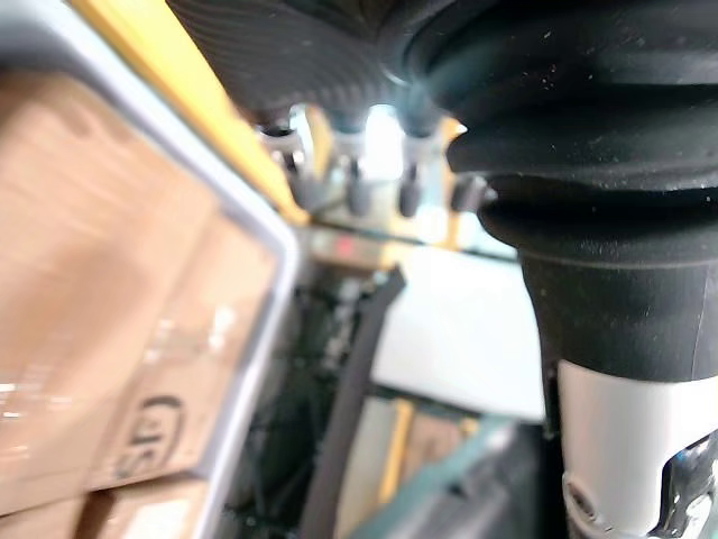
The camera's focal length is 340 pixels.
(1) Which object has the greater depth, the spot at pixel (144, 457) or the spot at pixel (123, 332)?
Solution: the spot at pixel (144, 457)
(2) distance camera the spot at pixel (432, 55)
A rough figure will do.
Solution: 6 centimeters
(3) Report the point-to-point distance between the spot at pixel (432, 55) and the spot at pixel (123, 332). A rough figure will do.
Solution: 29 centimeters
